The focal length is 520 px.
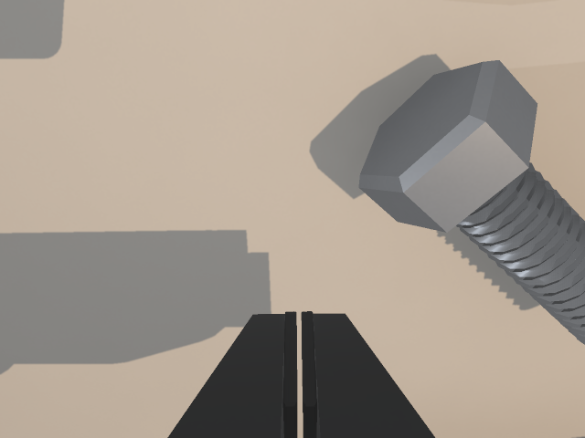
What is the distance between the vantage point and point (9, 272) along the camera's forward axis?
5.58 inches

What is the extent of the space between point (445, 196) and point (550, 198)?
2.8 cm

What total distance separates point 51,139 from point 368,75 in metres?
0.075

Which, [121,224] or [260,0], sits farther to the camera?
[121,224]

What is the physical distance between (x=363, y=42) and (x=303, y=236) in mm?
50

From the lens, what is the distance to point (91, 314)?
0.487 ft

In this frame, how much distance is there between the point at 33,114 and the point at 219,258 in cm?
5.6

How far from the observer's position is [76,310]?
0.485 ft

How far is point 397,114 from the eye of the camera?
114 mm

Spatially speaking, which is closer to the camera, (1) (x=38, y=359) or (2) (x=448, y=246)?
(2) (x=448, y=246)

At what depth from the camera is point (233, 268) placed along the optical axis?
14.0 centimetres

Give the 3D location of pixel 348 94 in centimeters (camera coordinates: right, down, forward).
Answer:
(1.3, -2.8, 11.6)

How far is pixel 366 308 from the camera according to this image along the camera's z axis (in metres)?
0.146

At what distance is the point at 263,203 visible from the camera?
0.130 m

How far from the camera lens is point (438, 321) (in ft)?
0.484

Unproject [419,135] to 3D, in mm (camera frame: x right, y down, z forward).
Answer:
(24, -16, 98)

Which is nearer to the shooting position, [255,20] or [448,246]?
[255,20]
